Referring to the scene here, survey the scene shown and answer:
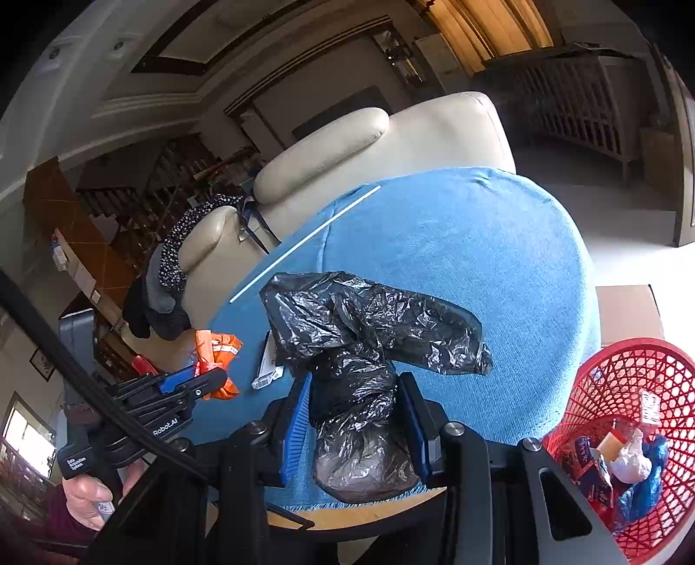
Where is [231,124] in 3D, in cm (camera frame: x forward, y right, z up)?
(368.2, -222.4, 334.8)

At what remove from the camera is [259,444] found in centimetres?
7.2

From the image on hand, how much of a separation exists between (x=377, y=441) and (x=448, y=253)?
0.311m

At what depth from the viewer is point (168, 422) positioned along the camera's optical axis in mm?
142

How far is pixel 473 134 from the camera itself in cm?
63.9

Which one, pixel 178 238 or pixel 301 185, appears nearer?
pixel 301 185

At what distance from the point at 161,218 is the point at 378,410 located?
3597 millimetres

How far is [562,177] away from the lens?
1.217m

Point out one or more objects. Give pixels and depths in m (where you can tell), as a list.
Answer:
- crumpled black plastic bag (369, 339): 0.124 m
- red mesh basket (626, 373)

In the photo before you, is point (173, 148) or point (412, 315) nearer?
point (412, 315)

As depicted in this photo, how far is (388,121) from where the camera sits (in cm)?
69.4

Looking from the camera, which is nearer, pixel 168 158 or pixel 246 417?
pixel 246 417

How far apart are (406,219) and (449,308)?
0.403 m

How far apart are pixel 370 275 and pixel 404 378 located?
31.6 centimetres

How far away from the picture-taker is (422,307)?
0.134m

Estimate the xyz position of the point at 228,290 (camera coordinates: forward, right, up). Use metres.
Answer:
(1.103, -0.553, 0.069)

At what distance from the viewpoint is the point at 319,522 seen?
6.90 inches

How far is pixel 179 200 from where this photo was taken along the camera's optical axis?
2.947 metres
